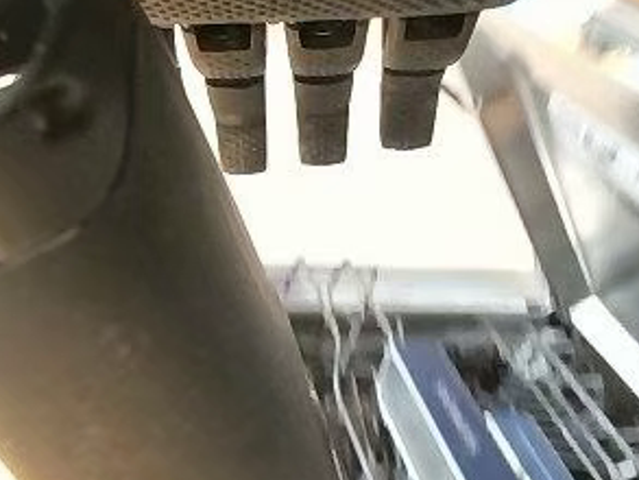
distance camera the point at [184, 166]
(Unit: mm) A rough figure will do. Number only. 65
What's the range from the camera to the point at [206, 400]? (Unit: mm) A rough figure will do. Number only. 69
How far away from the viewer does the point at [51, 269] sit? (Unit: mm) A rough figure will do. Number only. 58
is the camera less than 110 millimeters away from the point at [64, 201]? Yes.
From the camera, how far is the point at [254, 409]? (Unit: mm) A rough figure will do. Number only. 74
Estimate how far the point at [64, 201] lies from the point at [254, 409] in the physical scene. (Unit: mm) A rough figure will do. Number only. 32
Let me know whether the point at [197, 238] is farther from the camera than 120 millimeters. No.
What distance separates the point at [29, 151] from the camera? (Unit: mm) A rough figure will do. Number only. 55
